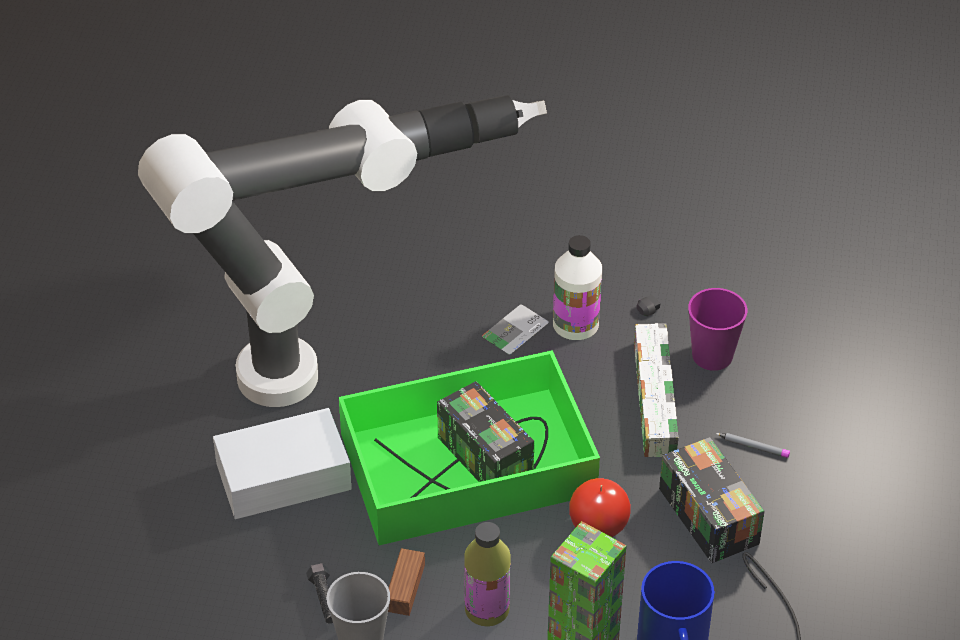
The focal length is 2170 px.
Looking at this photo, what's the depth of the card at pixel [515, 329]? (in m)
3.09
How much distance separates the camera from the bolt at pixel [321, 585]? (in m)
2.75
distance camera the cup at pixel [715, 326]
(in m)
3.06
